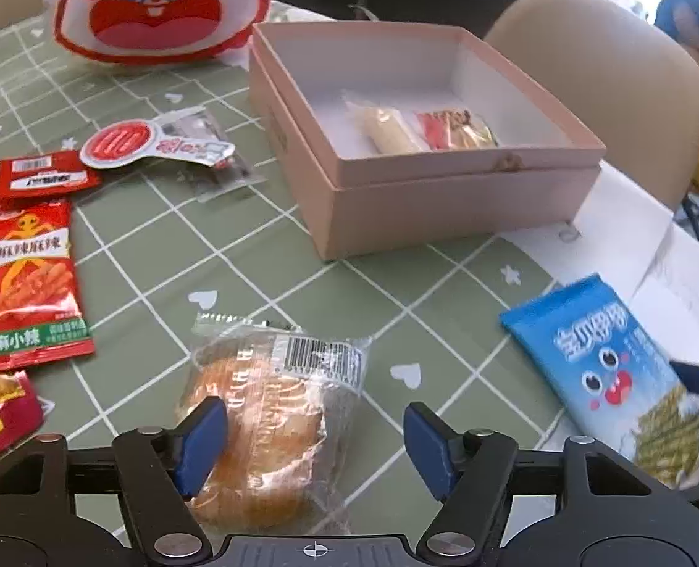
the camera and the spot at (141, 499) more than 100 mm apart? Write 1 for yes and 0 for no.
0
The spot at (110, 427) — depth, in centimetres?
17.6 cm
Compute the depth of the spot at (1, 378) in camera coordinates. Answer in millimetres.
169 mm
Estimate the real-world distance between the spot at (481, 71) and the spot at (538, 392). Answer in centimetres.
27.9 cm
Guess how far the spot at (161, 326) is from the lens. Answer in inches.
8.4 in
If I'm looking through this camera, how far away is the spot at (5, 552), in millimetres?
45 mm
